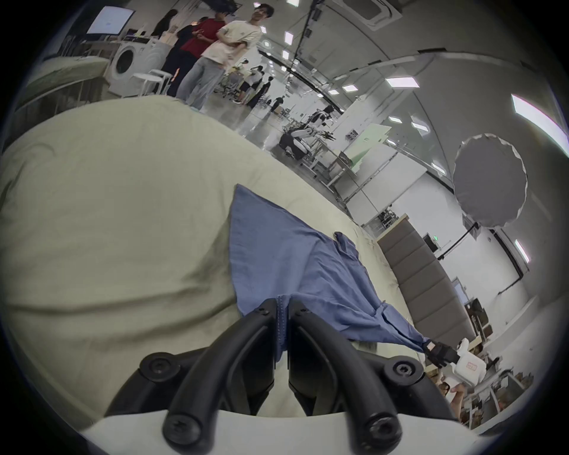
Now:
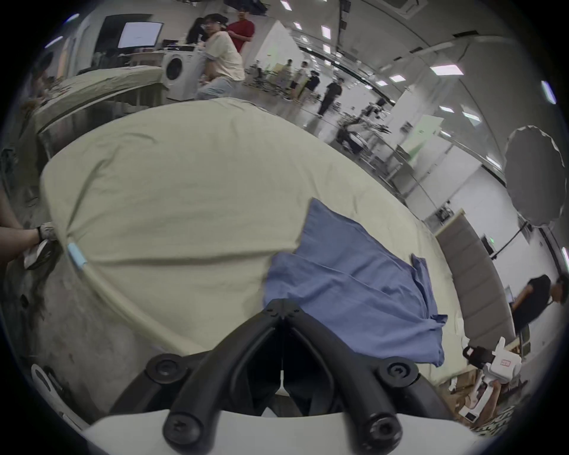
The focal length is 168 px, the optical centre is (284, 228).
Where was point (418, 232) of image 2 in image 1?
[358, 238]
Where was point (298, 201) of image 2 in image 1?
[190, 220]
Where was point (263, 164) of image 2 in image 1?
[158, 173]
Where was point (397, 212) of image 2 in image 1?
[333, 220]
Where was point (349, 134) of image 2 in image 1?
[293, 139]
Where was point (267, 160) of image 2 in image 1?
[167, 167]
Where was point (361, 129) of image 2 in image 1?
[306, 134]
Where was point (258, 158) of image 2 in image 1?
[155, 165]
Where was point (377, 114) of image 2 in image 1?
[323, 120]
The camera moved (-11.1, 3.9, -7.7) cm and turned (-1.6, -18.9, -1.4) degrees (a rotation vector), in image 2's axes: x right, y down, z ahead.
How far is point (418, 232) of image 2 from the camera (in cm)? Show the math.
Same point in image 1: (358, 238)
Lens distortion: too large to triangulate
Estimated depth ≈ 85.9 cm
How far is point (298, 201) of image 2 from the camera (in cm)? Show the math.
Same point in image 1: (190, 220)
Lens distortion: too large to triangulate
Estimated depth ≈ 41.3 cm
